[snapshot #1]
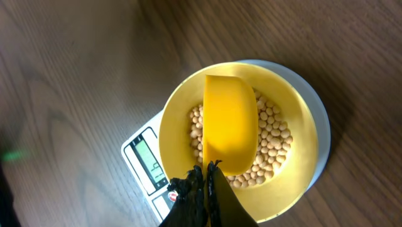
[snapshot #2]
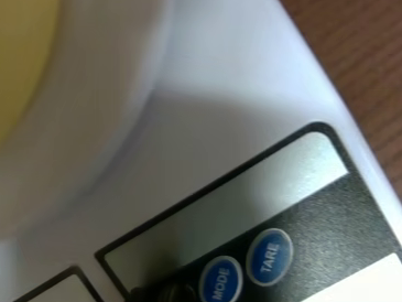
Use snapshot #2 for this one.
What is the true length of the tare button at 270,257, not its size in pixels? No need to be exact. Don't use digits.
fifteen millimetres

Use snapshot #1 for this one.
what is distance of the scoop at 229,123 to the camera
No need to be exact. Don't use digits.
one hundred eighteen millimetres

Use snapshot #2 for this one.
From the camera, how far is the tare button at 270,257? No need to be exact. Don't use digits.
ninety millimetres

